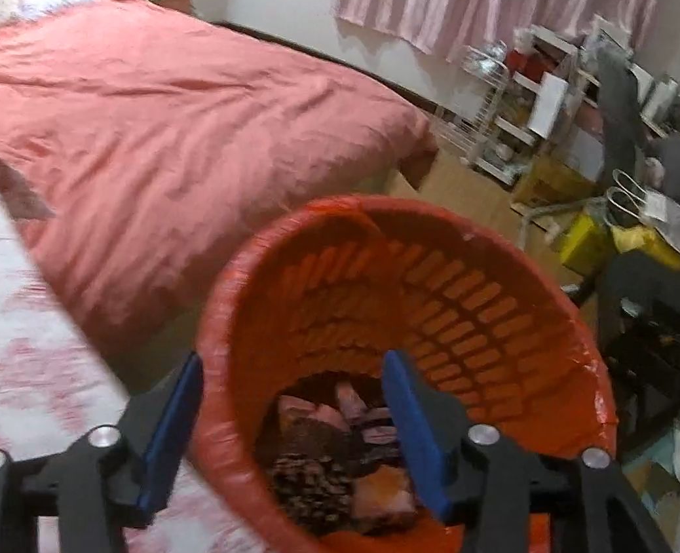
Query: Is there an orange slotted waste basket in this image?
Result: yes
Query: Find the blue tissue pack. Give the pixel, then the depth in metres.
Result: The camera can't see the blue tissue pack from here.
